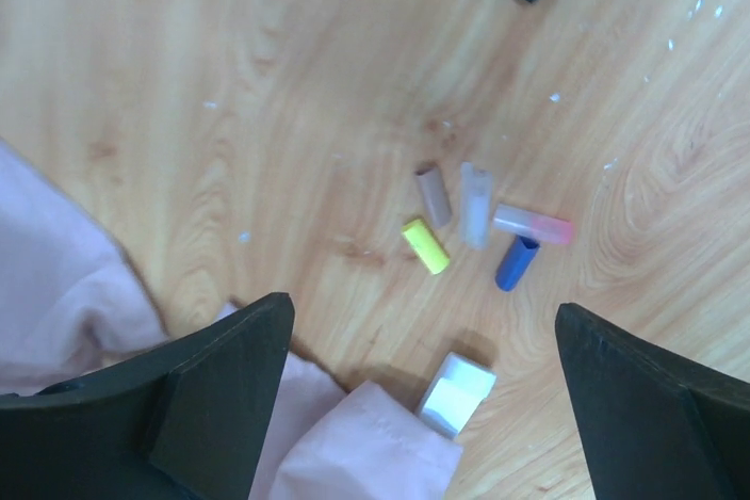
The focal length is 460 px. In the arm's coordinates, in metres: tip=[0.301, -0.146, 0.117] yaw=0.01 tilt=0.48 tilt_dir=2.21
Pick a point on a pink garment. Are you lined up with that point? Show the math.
Pink garment: pixel (59, 310)
Where the gripper would land: (481, 200)
Gap right in the image ≈ -0.290 m
Gap up in the image ≈ -0.107 m
Image right, in the arm's axes = (cos(yaw), sin(yaw)) = (cos(0.01), sin(0.01)) = (1.000, 0.010)
Image up, in the arm's axes = (-sin(yaw), cos(yaw)) = (-0.010, 1.000)
Move = gap right · image right + gap up · image up = -0.290 · (1.000, 0.010) + (-0.107) · (-0.010, 1.000) = (-0.289, -0.110) m
New position = tip + move = (0.301, -0.146) + (-0.289, -0.110) = (0.012, -0.256) m
Distance to move = √((-0.289)² + (-0.110)²) = 0.309 m
Lined up (within 0.02 m)? 0.309 ≥ 0.02, so no
